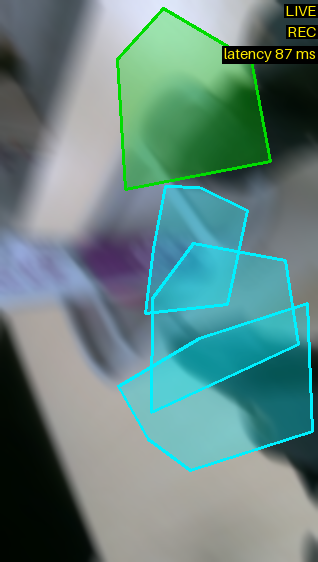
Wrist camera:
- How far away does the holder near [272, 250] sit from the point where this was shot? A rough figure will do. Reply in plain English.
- The camera's distance to the holder near [272, 250] comes out to 6 in.
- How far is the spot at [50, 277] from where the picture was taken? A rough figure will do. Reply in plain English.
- From the viewpoint of this photo, the spot at [50, 277] is 7 in away.
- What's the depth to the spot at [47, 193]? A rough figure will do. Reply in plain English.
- The depth of the spot at [47, 193] is 19 in.
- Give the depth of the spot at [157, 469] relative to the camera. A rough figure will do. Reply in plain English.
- From the viewpoint of this photo, the spot at [157, 469] is 14 in away.
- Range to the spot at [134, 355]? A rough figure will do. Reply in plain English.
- In this image, the depth of the spot at [134, 355] is roughly 7 in.
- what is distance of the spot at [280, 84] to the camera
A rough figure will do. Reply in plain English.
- The spot at [280, 84] has a depth from the camera of 3 in.
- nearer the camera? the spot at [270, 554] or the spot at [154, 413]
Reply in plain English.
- When the spot at [270, 554] and the spot at [154, 413] are compared by distance to the camera, the closer is the spot at [270, 554].
